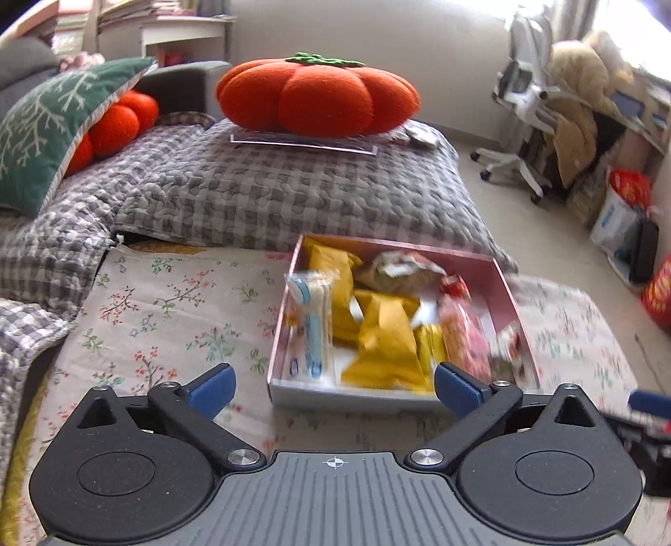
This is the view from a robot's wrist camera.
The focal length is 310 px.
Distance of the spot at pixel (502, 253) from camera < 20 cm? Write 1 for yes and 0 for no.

0

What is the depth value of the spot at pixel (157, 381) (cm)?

Estimated at 25.6 cm.

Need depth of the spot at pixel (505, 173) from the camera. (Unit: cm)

Close to 166.8 cm.

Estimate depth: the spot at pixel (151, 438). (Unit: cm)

Roughly 6.0 cm from the viewpoint.

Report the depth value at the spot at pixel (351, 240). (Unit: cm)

It's roughly 36.4 cm from the lens.

